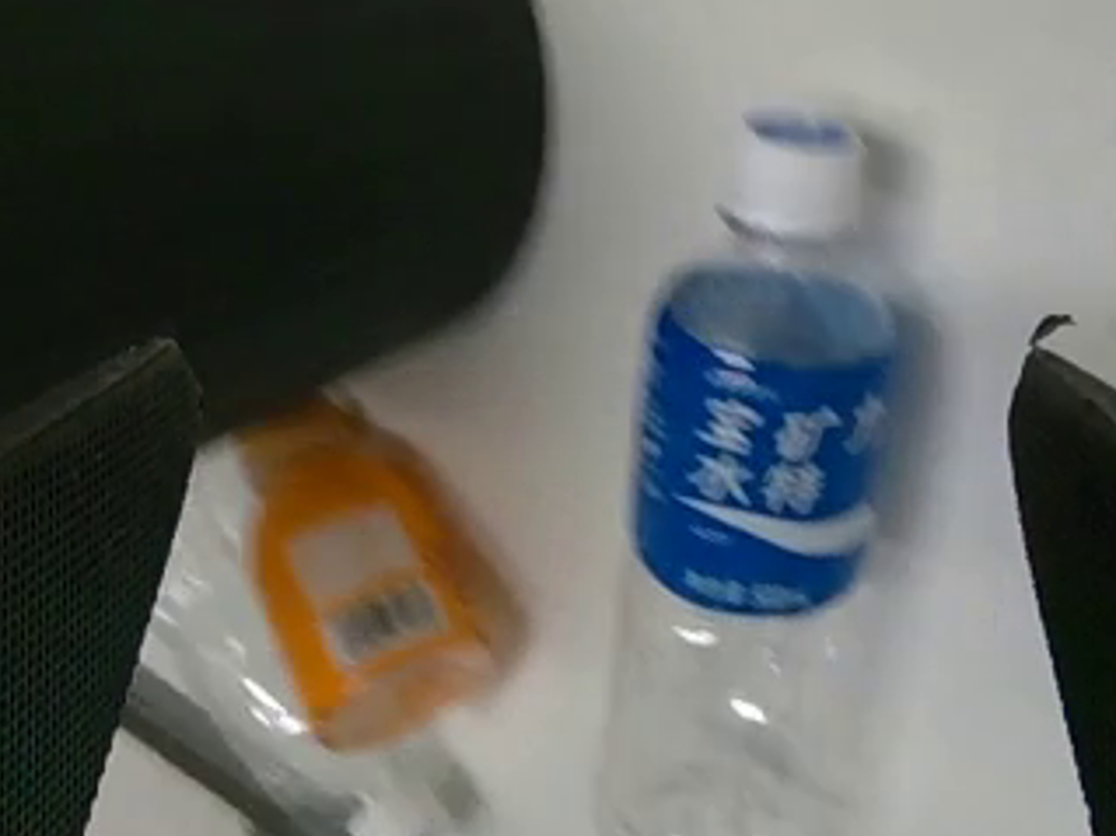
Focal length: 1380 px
Prompt: Between the blue-labelled bottle and the white cap near (802, 159), which one is actually bigger?
Response: blue-labelled bottle

Prompt: what's the camera-frame offset from the white cap near (802, 159) to the blue label near (753, 519) (left/right, up/down, forward/back)? Report lengths in centimetres. Positive means left and up and forward.
Response: 1.1, -8.6, 0.7

Prompt: Vertically in the frame, which direction is the white cap near (802, 159) from the blue-labelled bottle: down or up?
Response: up

